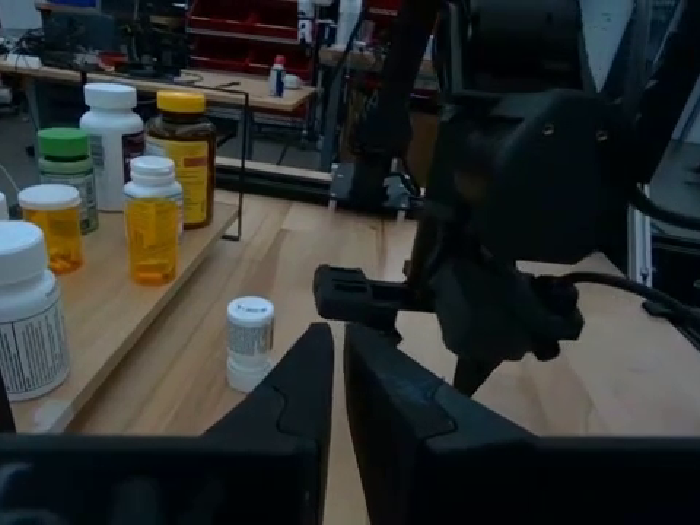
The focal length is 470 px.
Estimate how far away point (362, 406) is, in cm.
8.8
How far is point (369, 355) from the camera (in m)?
0.087
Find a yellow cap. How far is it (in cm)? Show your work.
Pixel: (175, 102)
Edges: (157, 101), (204, 104)
Size in the image = sqrt((204 - 157)^2 + (104 - 101)^2) = 47 px
True size ≈ 4.5 cm
Depth = focal length * true size / size in the image = 470 * 4.5 / 47 = 45.0 cm
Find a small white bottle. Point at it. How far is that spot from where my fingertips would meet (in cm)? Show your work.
Where the fingertips would meet: pixel (344, 349), depth ≈ 11.0 cm
Small white bottle: pixel (21, 289), depth ≈ 24.9 cm
Forward = object depth - fingertip depth = 24.9 - 11.0 = 13.9 cm
Right of the fingertips ≈ -15.9 cm
Down from the fingertips ≈ -0.7 cm
Straight-line distance = sqrt(forward^2 + right^2 + down^2) = sqrt(13.9^2 + (-15.9)^2 + (-0.7)^2) = 21.1 cm
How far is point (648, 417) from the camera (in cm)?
38.3
